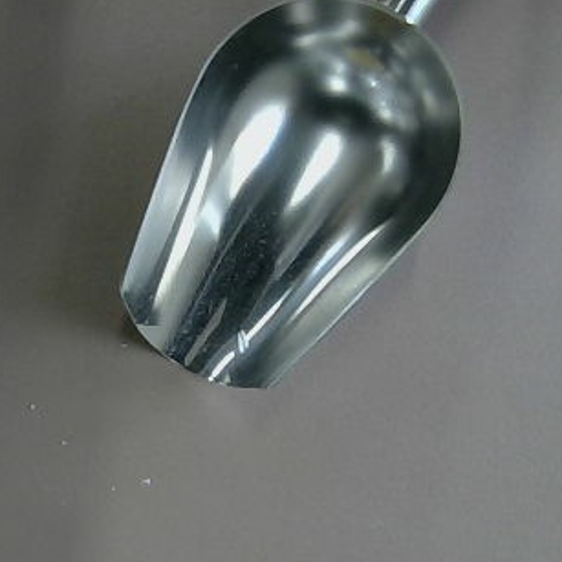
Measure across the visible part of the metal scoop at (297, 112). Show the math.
Real size ≈ 9.5 cm
Opposite edges: (200, 75), (453, 173)
Size in pixels = √((453 − 200)² + (173 − 75)²) = 271 px
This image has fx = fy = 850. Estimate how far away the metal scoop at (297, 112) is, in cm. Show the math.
Distance from the camera = focal length × real size / size in pixels = 850 × 9.5 / 271 = 29.8 cm
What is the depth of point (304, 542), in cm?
33.4
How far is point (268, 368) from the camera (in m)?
0.32
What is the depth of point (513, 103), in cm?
33.8
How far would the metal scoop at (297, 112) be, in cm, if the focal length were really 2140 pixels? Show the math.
Distance from the camera = focal length × real size / size in pixels = 2140 × 9.5 / 271 = 75.0 cm
